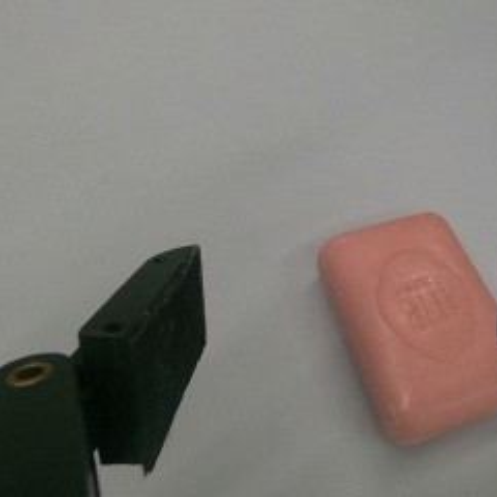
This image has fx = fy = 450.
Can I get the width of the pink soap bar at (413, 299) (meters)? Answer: 0.052 m
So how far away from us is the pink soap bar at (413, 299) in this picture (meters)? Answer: 0.154 m
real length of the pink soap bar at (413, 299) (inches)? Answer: 2.9 in
